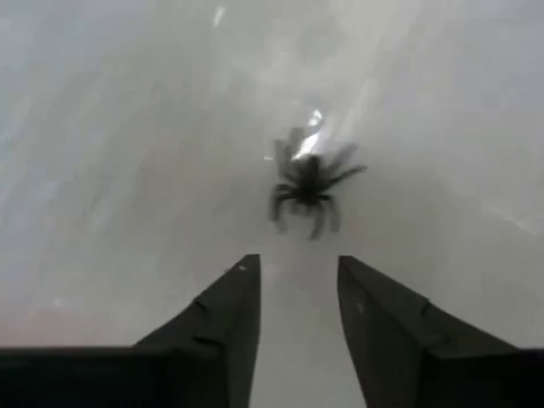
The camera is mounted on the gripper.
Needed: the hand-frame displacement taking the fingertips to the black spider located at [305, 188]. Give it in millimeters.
3 mm right, 19 mm up, 21 mm forward
